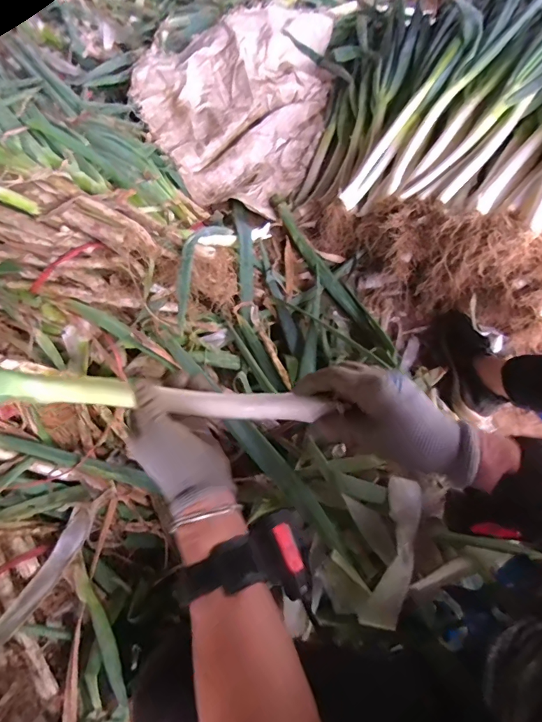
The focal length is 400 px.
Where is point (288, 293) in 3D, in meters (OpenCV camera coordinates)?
(0.039, -0.153, 0.908)

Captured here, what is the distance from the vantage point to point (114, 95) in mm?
1214

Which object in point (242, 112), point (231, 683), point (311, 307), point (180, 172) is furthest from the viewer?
point (242, 112)

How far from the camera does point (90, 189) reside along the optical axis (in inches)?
28.70

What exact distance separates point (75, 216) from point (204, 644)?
65.3 cm

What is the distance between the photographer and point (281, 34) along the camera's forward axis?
3.976 feet

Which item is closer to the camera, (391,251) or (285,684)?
(285,684)

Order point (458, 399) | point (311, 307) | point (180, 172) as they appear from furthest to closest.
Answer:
point (180, 172) → point (311, 307) → point (458, 399)

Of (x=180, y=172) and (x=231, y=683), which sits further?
(x=180, y=172)

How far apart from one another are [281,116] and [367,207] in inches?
18.29

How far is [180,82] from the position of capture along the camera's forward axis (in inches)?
46.16

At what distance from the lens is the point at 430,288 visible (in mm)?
866

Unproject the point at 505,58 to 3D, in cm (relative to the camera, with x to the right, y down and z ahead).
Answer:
(53.7, -69.3, 90.5)

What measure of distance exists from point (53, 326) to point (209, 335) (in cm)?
29.0

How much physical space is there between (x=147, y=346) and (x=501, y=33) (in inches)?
42.81

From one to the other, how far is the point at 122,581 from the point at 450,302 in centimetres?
82.1

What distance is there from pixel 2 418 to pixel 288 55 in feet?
4.250

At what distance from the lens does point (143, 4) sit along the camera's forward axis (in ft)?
4.511

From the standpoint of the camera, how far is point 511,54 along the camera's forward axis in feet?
2.925

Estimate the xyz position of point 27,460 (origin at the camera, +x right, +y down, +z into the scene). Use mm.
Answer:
(-408, 167, 685)

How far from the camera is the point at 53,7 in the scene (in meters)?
1.290

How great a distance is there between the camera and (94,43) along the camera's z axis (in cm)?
129.6

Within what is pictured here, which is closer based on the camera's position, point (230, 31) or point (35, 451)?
point (35, 451)
